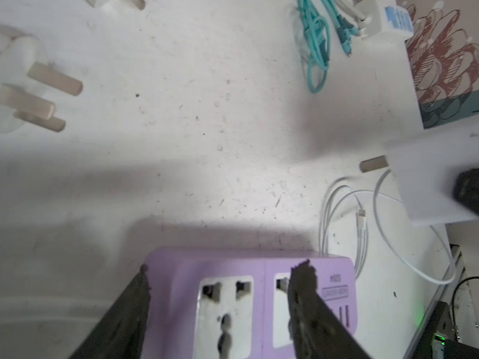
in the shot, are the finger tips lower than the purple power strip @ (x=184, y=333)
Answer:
No.
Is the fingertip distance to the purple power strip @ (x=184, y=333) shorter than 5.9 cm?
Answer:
Yes.
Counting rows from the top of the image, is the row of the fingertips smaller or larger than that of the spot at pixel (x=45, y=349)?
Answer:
Smaller.
